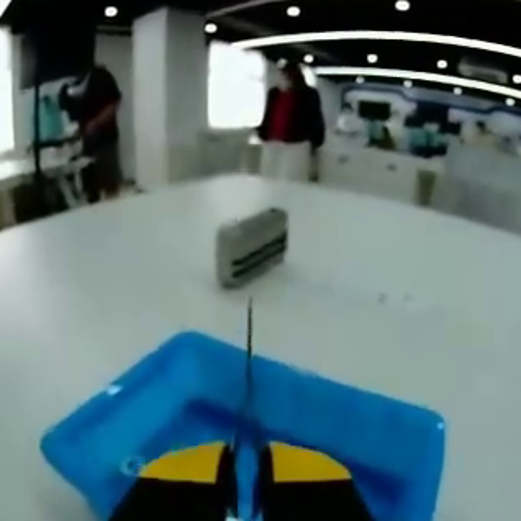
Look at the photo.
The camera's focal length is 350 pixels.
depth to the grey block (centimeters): 38.7
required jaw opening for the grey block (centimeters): 7.0
